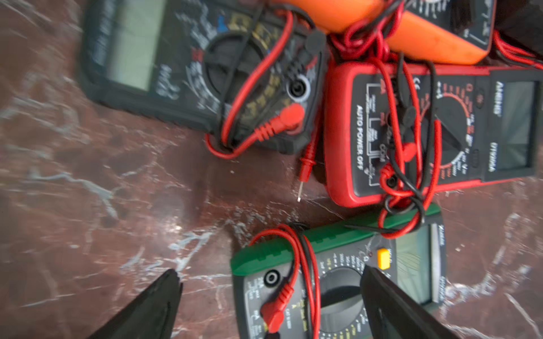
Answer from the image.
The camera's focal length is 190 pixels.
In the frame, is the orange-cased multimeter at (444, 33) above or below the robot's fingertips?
The orange-cased multimeter at (444, 33) appears above the robot's fingertips in the frame.
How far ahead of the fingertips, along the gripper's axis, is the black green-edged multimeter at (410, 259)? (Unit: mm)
About 40 mm, forward only.
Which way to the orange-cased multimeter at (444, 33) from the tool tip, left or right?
Right.
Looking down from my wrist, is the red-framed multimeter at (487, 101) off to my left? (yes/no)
No
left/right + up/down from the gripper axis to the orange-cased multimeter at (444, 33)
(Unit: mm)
Go 114 mm right and 106 mm up.
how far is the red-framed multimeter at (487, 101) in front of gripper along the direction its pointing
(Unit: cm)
Roughly 8.5 cm ahead of the tips.
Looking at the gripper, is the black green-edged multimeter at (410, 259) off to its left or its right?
right
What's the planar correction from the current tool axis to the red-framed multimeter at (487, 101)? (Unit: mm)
Go 162 mm right and 66 mm up.
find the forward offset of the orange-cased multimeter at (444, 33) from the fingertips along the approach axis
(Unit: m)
Roughly 0.087 m ahead of the tips.
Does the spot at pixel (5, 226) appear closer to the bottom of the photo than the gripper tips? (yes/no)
No.
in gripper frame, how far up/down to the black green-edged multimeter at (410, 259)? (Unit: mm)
The gripper should go 39 mm down.
